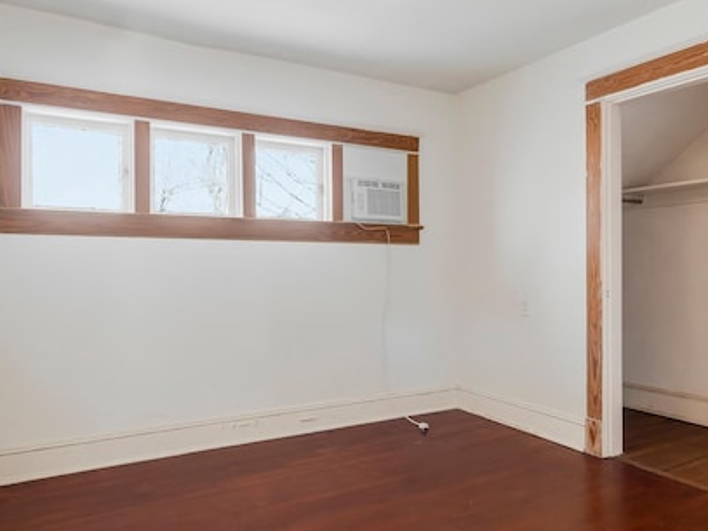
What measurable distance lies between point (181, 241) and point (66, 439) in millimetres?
1299

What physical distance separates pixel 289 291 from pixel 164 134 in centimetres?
128

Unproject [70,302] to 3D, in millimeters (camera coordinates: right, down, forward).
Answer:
(-1605, 210, 2945)

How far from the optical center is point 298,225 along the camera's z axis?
11.9 ft

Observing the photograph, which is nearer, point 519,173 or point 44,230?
point 44,230

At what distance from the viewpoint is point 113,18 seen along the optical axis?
2986 millimetres

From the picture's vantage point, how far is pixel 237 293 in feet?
11.2

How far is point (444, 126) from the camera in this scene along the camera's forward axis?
171 inches

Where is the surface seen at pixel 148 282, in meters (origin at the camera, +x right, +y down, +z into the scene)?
(-1.24, 0.11, 3.15)

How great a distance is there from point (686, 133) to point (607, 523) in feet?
9.61

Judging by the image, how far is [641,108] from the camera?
358 cm

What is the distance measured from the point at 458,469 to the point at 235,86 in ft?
9.06

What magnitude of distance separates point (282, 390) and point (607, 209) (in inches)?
94.2

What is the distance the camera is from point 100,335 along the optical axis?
3000 mm

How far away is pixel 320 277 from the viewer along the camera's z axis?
3730mm

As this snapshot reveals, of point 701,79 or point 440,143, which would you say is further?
point 440,143

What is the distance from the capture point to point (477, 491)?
2.68m

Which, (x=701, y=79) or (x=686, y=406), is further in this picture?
(x=686, y=406)

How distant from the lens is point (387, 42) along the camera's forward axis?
333 centimetres

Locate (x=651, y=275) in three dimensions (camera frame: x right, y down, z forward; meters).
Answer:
(2.42, 0.09, 4.27)

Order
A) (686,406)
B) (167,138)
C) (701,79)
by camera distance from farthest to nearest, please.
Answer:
1. (686,406)
2. (167,138)
3. (701,79)

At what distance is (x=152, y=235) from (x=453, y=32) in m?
2.18

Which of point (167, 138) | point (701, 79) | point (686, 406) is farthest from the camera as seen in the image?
point (686, 406)
